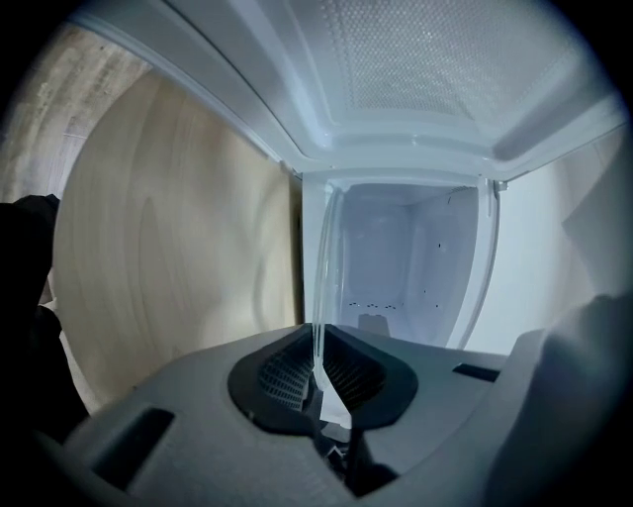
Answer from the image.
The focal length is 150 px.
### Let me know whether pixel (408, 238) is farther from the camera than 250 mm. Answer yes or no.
yes

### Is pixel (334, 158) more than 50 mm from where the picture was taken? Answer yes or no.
yes

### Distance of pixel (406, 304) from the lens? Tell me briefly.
I'd say 351 mm.

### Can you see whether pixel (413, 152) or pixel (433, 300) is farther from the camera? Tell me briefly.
Pixel (433, 300), by depth.

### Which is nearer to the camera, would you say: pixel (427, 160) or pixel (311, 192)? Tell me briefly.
Looks like pixel (427, 160).

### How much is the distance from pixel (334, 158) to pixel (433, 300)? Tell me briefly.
Around 302 mm, point to point.

